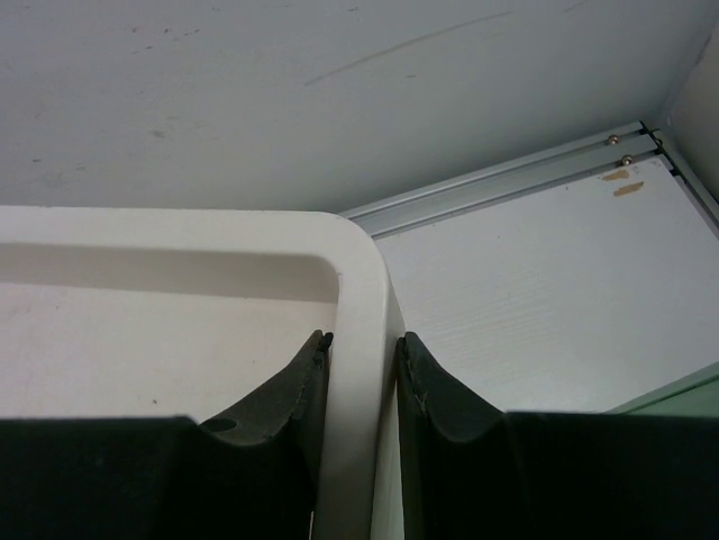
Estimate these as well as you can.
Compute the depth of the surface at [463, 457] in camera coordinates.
It's 1.8 in away.
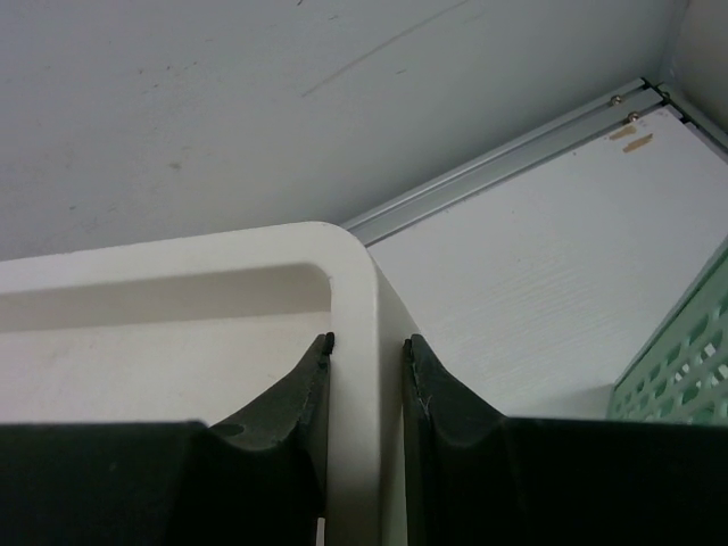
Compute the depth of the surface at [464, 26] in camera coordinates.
It's 15.3 in away.
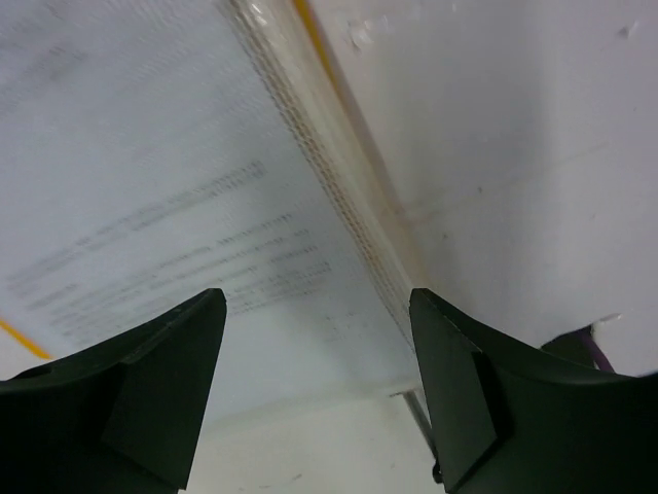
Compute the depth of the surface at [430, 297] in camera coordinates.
It's 5.0 in away.
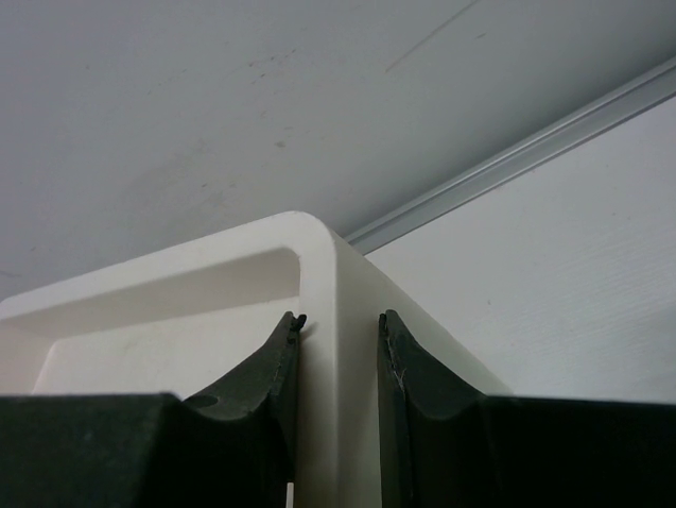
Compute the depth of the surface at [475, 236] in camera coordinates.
It's 16.6 in away.
